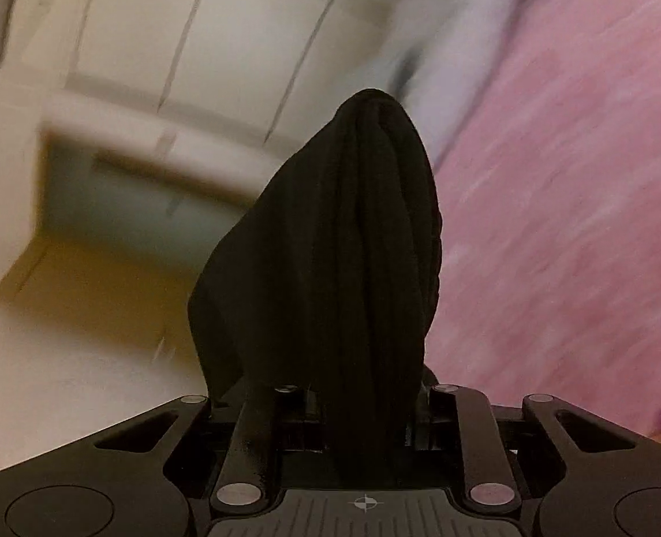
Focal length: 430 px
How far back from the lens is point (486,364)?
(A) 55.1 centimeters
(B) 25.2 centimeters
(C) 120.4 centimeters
A

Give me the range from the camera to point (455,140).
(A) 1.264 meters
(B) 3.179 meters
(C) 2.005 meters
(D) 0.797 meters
D

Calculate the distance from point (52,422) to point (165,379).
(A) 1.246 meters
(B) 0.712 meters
B

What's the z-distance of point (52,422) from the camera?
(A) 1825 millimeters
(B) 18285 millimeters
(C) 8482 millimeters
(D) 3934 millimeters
A

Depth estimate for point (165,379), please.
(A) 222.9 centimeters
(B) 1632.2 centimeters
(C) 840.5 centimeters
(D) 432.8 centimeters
A

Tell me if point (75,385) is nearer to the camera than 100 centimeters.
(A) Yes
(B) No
B

